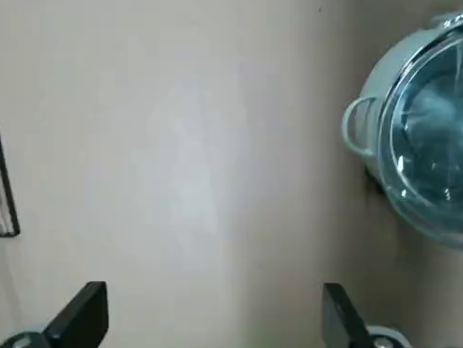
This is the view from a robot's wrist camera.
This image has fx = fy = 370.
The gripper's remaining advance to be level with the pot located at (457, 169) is 32.5 cm.
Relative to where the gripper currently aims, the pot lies 29.0 cm right and 1.0 cm up.
